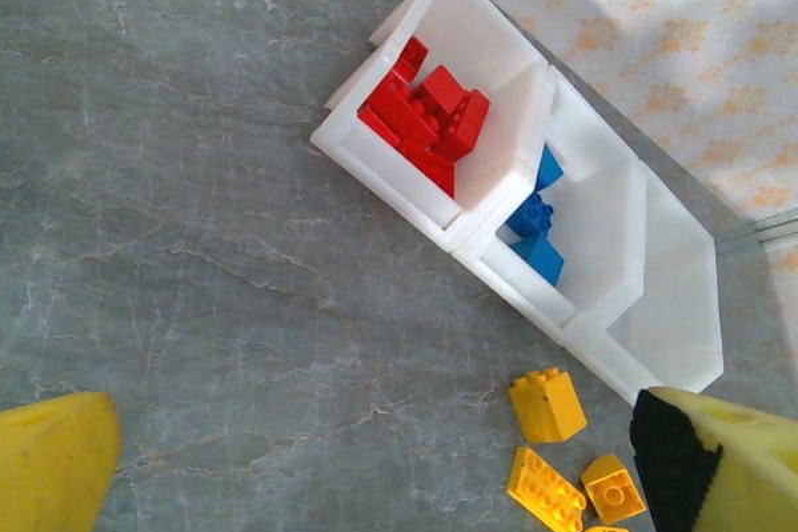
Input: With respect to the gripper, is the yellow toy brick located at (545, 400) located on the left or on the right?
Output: Pretty sure it's right.
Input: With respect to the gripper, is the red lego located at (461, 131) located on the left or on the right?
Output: Pretty sure it's right.
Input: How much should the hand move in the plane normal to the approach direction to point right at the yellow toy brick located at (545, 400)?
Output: Move the gripper 117 millimeters right and 189 millimeters down.
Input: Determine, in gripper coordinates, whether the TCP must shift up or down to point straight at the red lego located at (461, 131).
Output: In gripper coordinates, the vertical direction toward the red lego located at (461, 131) is down.
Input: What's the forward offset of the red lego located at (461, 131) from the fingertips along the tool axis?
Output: 316 millimeters in the pointing direction.
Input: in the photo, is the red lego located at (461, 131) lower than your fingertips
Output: No.
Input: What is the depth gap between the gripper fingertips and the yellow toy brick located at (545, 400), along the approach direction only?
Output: Around 197 millimeters forward.
